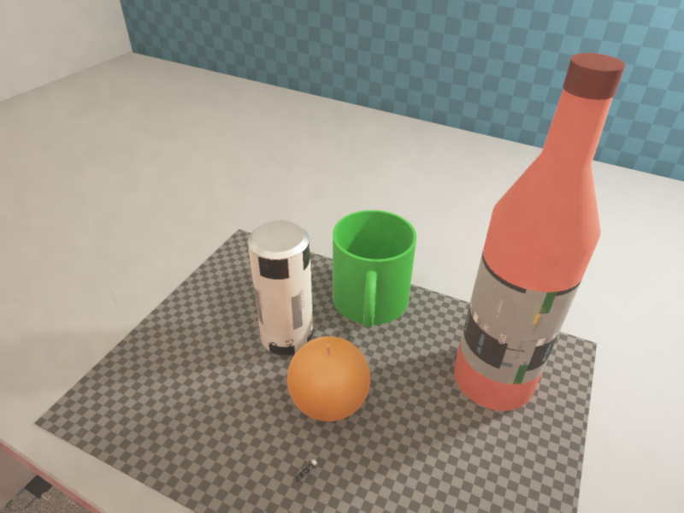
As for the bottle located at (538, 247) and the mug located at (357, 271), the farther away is the mug.
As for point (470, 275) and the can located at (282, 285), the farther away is point (470, 275).
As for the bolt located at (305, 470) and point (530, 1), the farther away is point (530, 1).
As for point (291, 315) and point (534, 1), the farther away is point (534, 1).
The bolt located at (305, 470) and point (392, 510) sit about 0.075 metres from each other.
